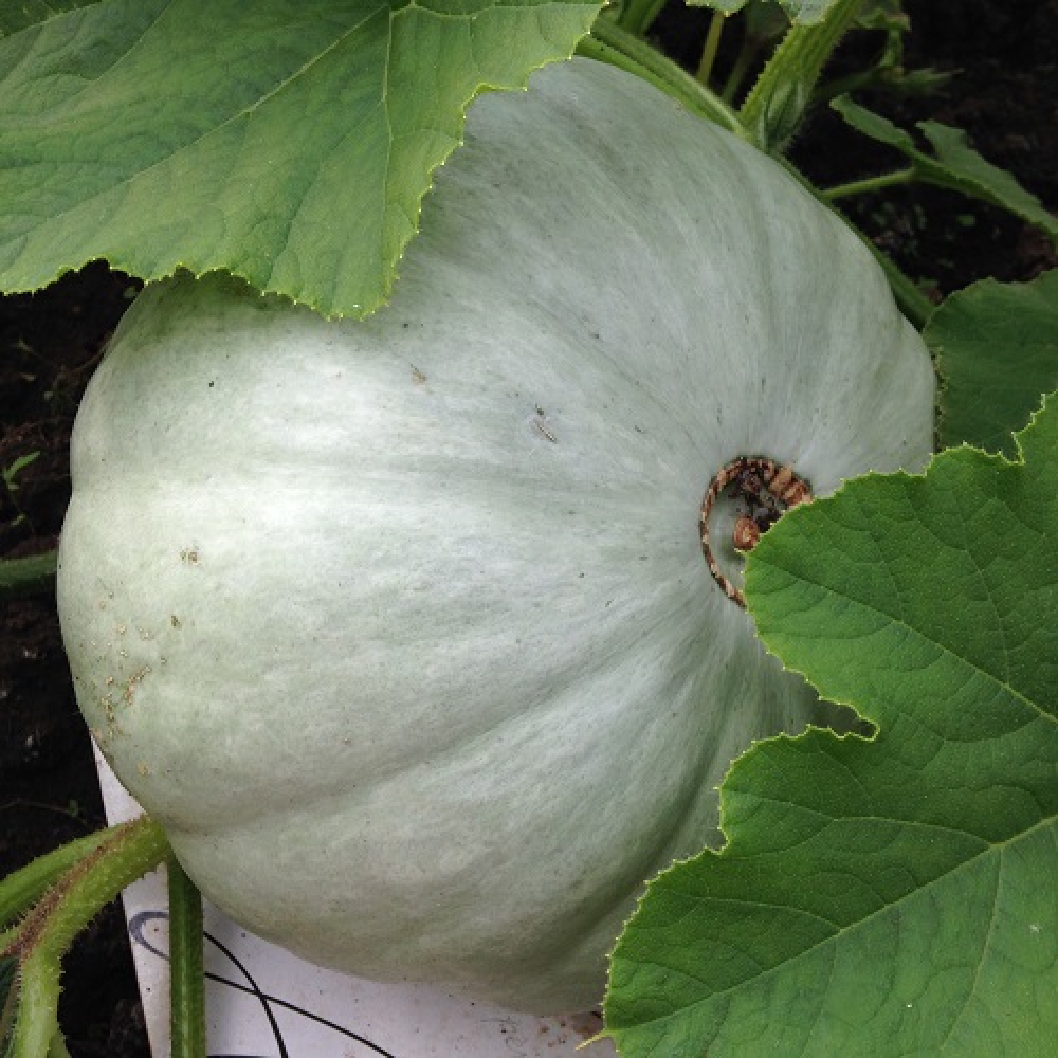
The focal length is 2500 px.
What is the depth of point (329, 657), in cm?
86.8
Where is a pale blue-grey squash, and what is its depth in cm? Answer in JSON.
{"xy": [475, 542], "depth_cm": 87.0}
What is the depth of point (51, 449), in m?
1.27
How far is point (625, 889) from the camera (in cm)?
91.9
